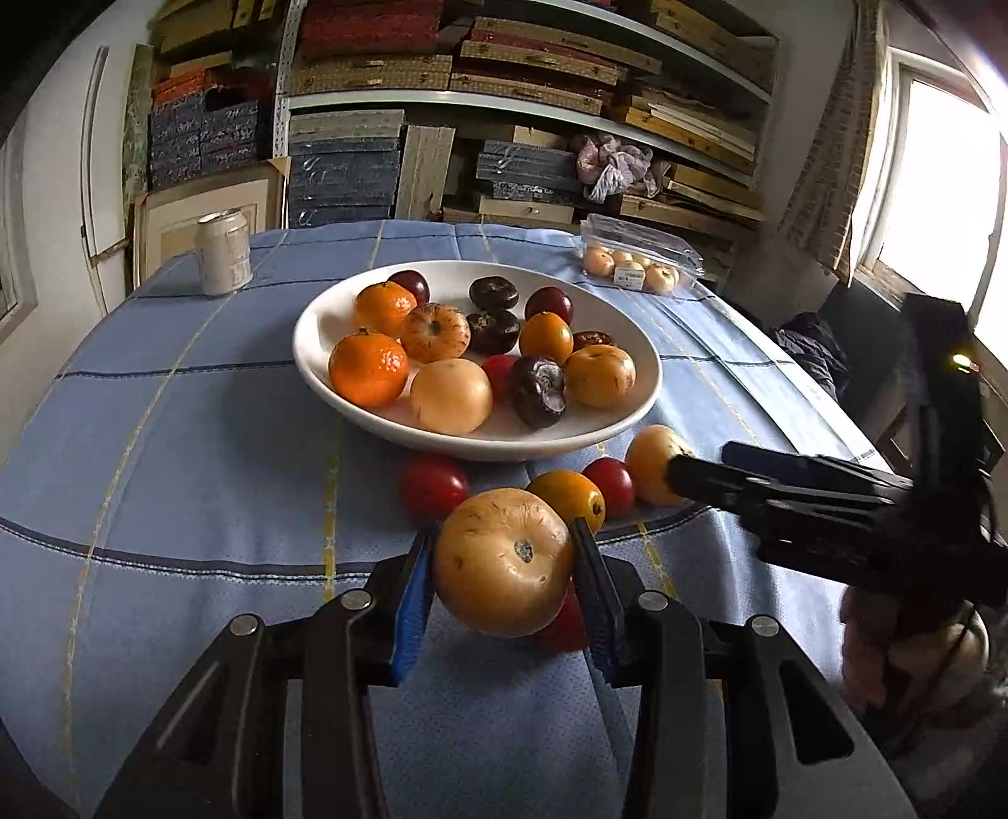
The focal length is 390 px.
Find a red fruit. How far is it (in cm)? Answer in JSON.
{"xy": [607, 473], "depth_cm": 18.7}
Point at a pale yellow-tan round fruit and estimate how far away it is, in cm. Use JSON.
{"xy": [502, 550], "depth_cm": 9.7}
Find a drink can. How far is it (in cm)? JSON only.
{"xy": [222, 234], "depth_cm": 28.2}
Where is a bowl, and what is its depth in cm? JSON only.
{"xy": [313, 365], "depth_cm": 20.3}
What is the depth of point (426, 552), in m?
0.098
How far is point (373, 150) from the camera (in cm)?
99.5
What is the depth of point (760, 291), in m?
1.373
